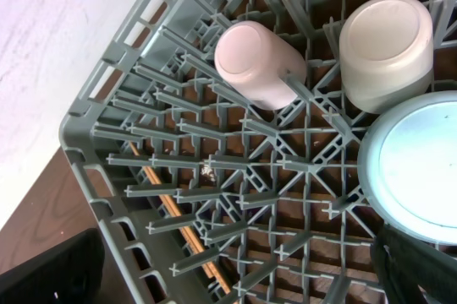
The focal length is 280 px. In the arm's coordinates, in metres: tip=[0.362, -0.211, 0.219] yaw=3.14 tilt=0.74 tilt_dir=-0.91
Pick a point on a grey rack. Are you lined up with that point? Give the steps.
Grey rack: at (300, 181)
Where the gripper would land, going straight down: (333, 210)
Gap right in the picture ≈ -0.037 m
Gap up in the picture ≈ 0.028 m
Picture right, in the arm's axes = (cos(yaw), sin(yaw)) = (cos(3.14), sin(3.14)) = (-1.000, 0.002)
Picture up, in the arm's axes = (-sin(yaw), cos(yaw)) = (-0.002, -1.000)
Move = gap right · picture right + gap up · picture up = -0.037 · (-1.000, 0.002) + 0.028 · (-0.002, -1.000) = (0.037, -0.028) m
Goal = tip + move = (0.362, -0.211) + (0.037, -0.028) = (0.399, -0.239) m
Distance to move = √(0.037² + (-0.028)²) = 0.046 m
Lined up (within 0.02 m)? 0.046 ≥ 0.02, so no
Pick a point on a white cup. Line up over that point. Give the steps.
White cup: at (256, 56)
Where the gripper would land, going straight down: (333, 210)
Gap right in the picture ≈ -0.045 m
Gap up in the picture ≈ 0.133 m
Picture right, in the arm's axes = (cos(yaw), sin(yaw)) = (cos(3.14), sin(3.14)) = (-1.000, 0.002)
Picture up, in the arm's axes = (-sin(yaw), cos(yaw)) = (-0.002, -1.000)
Move = gap right · picture right + gap up · picture up = -0.045 · (-1.000, 0.002) + 0.133 · (-0.002, -1.000) = (0.045, -0.133) m
Goal = tip + move = (0.362, -0.211) + (0.045, -0.133) = (0.407, -0.344) m
Distance to move = √(0.045² + (-0.133)²) = 0.140 m
Lined up before the move (within 0.02 m)? 0.140 ≥ 0.02, so no
